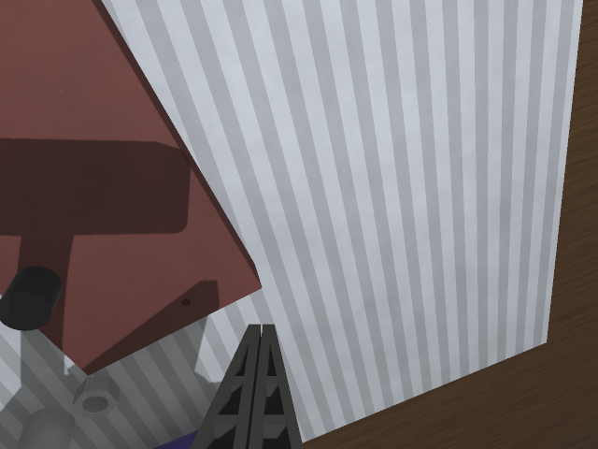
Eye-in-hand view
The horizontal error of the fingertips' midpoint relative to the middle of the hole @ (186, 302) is 6.7 cm.
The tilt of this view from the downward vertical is 31°.
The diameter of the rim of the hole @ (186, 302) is 0.6 cm.
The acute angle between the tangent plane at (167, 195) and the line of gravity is 90°.
